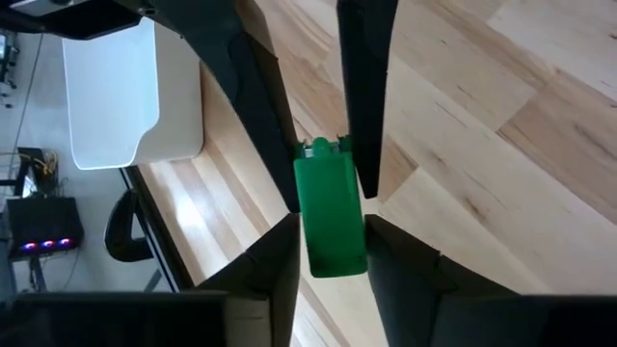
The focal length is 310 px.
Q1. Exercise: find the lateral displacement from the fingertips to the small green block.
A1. 0.005 m left.

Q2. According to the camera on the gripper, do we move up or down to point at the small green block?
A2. I'd say up.

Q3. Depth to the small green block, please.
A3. Somewhere near 0.084 m.

